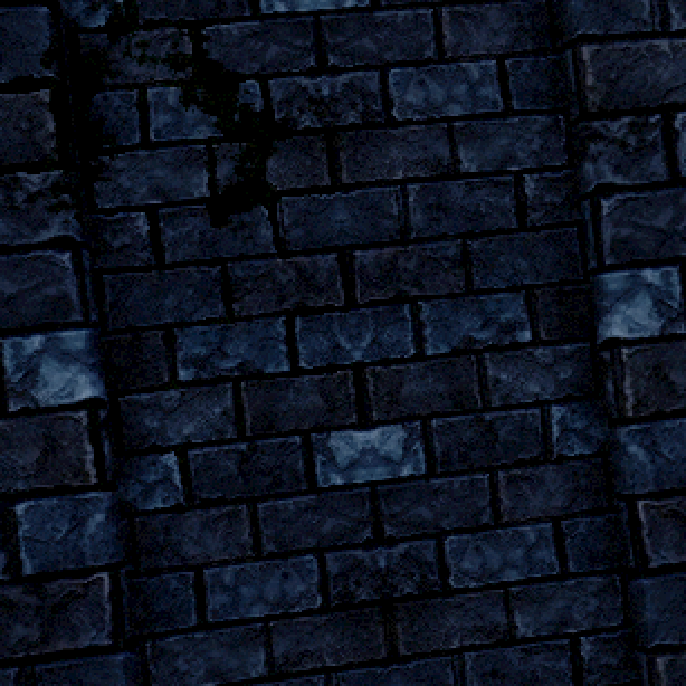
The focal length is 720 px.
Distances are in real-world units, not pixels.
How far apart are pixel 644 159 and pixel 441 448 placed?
1.12 meters

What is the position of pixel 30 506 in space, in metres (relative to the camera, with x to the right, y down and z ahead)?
(-0.92, 0.49, 2.10)

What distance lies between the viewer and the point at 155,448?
7.23 ft

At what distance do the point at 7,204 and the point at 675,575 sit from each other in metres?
2.34

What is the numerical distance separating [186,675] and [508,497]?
1.15 meters

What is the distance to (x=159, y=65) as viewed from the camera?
2.33 m

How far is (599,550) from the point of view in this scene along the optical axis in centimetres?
223

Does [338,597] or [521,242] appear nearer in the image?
[338,597]

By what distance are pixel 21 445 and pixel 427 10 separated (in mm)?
1855

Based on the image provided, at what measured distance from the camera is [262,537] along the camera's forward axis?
2189 millimetres

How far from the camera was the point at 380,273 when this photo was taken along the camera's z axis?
2295 mm

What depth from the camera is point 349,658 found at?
2162mm

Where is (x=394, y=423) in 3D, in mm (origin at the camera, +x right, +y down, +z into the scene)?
(165, 263, 2245)

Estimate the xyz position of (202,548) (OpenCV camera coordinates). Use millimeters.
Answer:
(-433, 643, 2176)

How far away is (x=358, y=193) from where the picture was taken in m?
2.32

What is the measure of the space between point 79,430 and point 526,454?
1380 millimetres

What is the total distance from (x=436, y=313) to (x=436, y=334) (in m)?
0.06

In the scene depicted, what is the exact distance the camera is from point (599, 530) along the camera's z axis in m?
2.24

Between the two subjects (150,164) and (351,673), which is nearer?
(351,673)

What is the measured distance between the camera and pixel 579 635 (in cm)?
220
